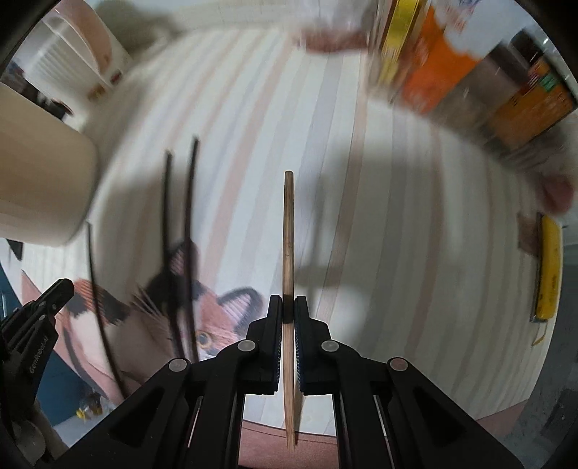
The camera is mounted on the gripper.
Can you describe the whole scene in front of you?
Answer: I see a table covered with a pale striped cloth that has a floral border. A light wooden stick lies in line with my black gripper, with some thin dark sticks to its left. A beige container stands at the upper left, and some blurry jars or bottles are along the top right.
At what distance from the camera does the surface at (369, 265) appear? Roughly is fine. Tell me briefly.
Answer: Maybe 193 mm.
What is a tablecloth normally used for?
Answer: It is used to cover and protect a table or make it look nicer.
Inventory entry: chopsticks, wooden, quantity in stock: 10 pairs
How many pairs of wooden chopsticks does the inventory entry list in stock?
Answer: 10 pairs
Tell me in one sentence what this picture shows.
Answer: It shows a black gripper above a light wooden stick on a striped cloth, with dark sticks and some containers around it.
